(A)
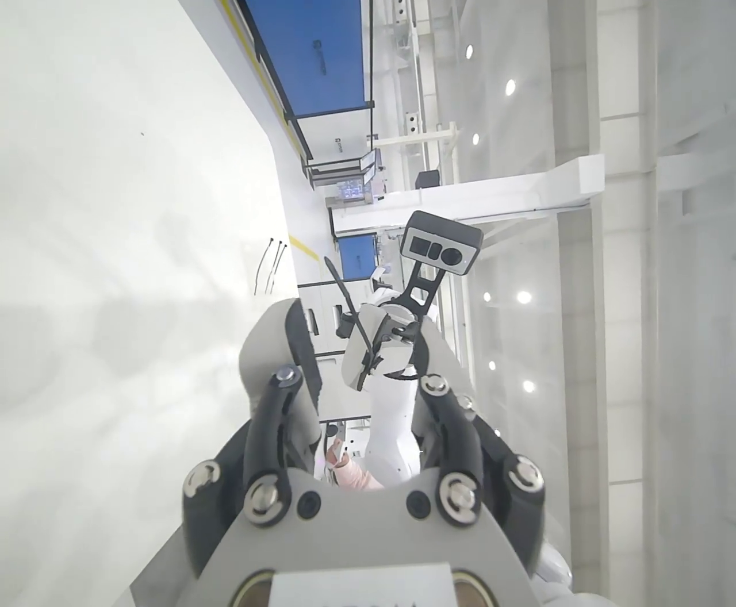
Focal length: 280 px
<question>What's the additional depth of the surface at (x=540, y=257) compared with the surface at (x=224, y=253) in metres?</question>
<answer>3.57 metres, approximately.</answer>
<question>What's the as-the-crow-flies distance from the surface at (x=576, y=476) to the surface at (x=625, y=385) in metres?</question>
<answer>Best guess: 1.74 metres.</answer>
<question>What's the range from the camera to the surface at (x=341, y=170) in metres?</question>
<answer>Maybe 3.50 metres.</answer>
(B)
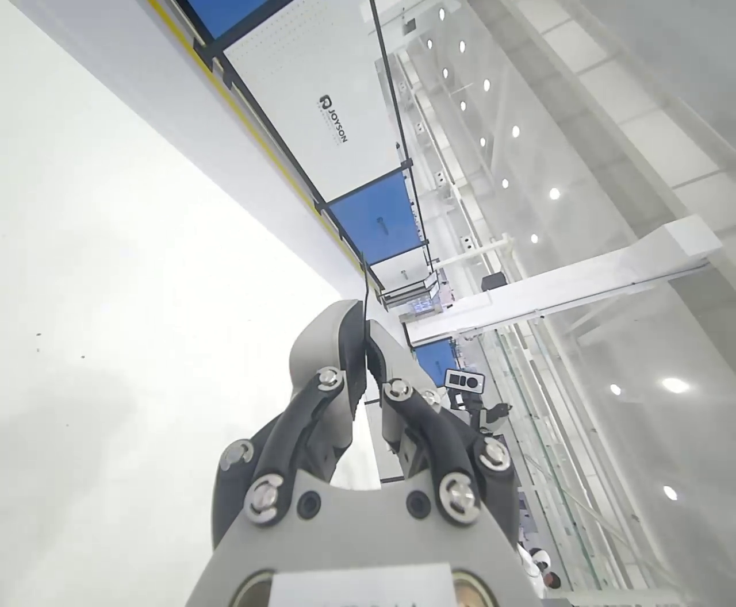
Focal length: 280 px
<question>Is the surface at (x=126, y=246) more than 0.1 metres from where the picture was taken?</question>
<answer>Yep</answer>
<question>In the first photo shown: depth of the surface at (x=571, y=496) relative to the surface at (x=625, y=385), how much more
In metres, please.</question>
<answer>Estimated 0.86 metres.</answer>
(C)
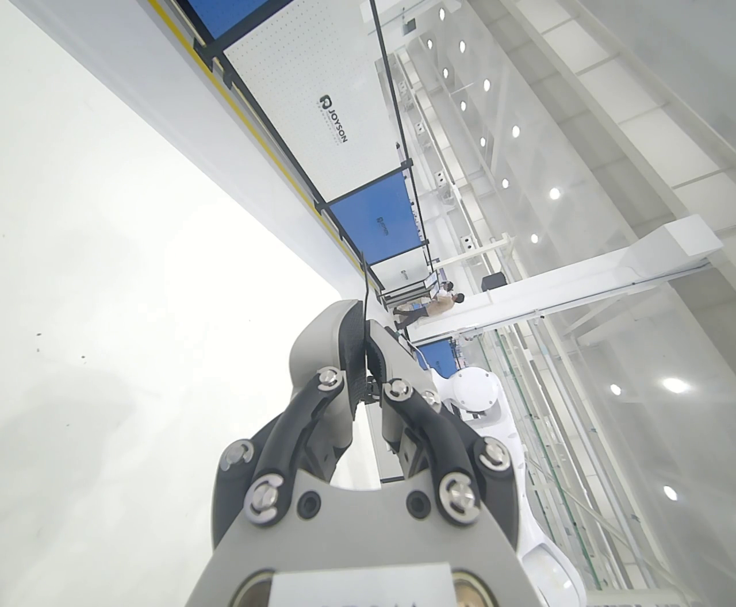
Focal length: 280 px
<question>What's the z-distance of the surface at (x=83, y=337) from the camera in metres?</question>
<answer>I'd estimate 0.20 metres.</answer>
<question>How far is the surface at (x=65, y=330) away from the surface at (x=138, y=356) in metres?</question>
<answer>Approximately 0.05 metres.</answer>
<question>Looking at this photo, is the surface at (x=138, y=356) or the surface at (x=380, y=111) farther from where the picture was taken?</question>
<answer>The surface at (x=380, y=111) is more distant.</answer>
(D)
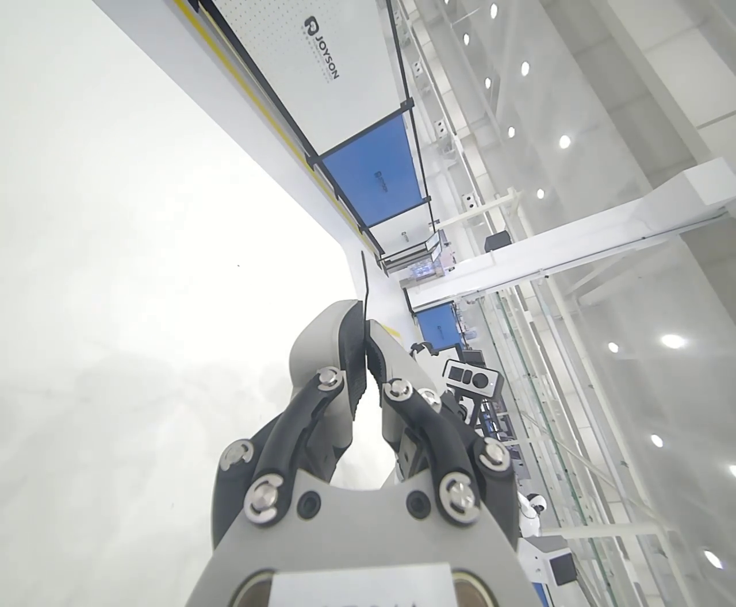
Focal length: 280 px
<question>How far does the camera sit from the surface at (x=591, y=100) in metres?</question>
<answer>It's about 3.22 metres away.</answer>
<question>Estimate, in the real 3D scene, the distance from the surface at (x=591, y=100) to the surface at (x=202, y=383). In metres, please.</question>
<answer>Around 5.18 metres, point to point.</answer>
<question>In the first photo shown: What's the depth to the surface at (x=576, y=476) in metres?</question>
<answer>Close to 3.76 metres.</answer>
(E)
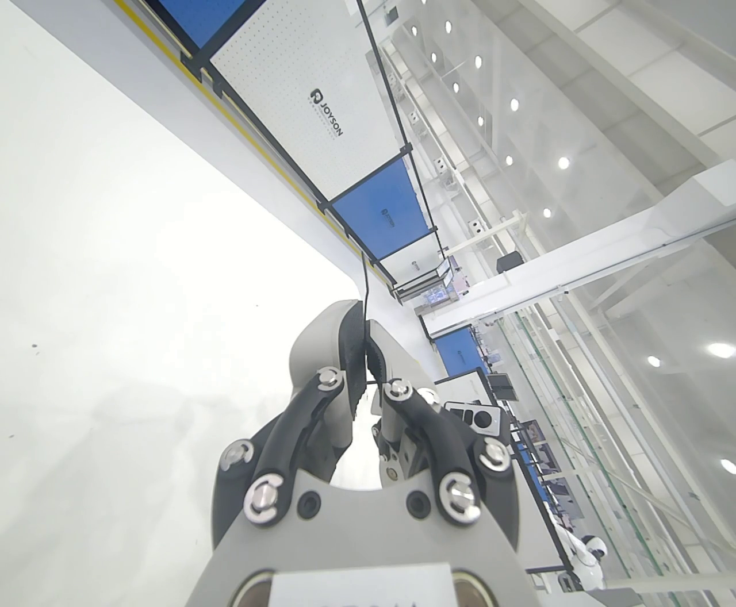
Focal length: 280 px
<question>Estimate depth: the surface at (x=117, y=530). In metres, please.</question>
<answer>Depth: 0.15 metres.</answer>
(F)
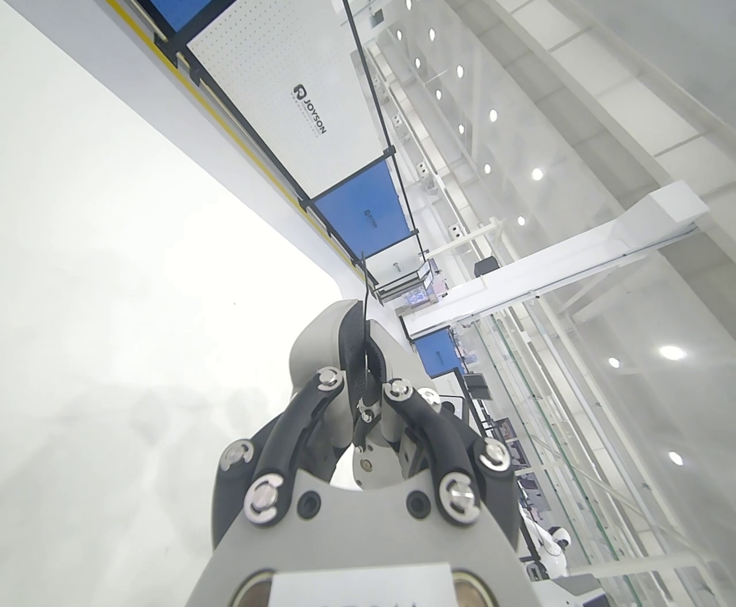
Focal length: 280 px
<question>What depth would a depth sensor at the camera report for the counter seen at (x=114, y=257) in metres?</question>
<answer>Depth: 0.22 metres.</answer>
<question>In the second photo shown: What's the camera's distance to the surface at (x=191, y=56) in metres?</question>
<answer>1.44 metres from the camera.</answer>
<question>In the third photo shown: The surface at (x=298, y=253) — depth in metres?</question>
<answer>I'd say 1.95 metres.</answer>
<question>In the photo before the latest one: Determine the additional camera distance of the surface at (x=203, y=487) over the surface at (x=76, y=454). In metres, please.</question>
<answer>0.05 metres behind.</answer>
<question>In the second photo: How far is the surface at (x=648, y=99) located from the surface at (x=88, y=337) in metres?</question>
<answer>Approximately 4.94 metres.</answer>
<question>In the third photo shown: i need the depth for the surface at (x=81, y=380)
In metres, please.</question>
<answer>It's about 0.19 metres away.</answer>
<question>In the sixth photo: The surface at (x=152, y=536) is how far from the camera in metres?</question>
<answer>Looks like 0.17 metres.</answer>
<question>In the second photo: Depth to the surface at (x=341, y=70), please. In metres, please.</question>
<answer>1.71 metres from the camera.</answer>
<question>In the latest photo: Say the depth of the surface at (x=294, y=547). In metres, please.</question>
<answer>Approximately 0.06 metres.</answer>
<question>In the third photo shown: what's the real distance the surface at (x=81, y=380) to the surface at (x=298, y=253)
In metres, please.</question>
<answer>Somewhere around 1.87 metres.</answer>
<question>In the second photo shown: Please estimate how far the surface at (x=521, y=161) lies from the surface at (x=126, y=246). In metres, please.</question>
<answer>Estimated: 6.01 metres.</answer>
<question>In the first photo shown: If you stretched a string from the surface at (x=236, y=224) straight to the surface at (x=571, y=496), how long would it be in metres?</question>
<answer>Roughly 5.54 metres in a straight line.</answer>
